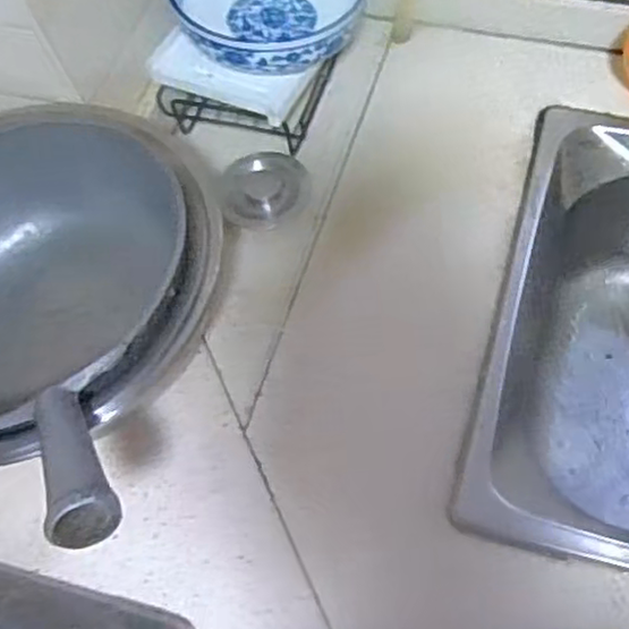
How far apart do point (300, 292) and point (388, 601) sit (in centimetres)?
25.9

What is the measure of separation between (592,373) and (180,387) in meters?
0.429

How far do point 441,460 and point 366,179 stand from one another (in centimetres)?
27.7

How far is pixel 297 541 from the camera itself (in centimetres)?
53.1

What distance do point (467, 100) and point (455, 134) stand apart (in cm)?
4.7

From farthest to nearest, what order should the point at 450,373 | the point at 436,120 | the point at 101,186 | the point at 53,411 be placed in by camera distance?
the point at 436,120 → the point at 101,186 → the point at 450,373 → the point at 53,411

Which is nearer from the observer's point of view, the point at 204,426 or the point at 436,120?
the point at 204,426

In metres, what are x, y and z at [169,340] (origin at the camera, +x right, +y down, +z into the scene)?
(-0.097, 0.018, 0.515)

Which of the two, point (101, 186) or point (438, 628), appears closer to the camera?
point (438, 628)

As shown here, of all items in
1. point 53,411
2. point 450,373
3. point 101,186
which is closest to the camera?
point 53,411

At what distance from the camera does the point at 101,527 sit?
0.414 m

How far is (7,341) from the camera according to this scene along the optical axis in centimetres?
63.5

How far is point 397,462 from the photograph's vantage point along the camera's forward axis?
55.1 centimetres

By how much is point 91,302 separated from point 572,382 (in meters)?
0.478

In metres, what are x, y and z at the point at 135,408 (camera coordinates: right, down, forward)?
(-0.138, 0.073, 0.593)

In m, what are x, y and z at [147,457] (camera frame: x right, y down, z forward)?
(-0.125, 0.108, 0.577)

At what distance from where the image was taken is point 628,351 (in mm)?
762

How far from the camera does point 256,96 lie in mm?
692

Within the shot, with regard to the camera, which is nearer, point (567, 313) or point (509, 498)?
point (509, 498)

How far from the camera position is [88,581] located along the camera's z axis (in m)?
0.534

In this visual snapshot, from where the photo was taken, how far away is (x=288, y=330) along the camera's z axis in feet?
2.031

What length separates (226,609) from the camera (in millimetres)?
519

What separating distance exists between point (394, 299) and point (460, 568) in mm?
222
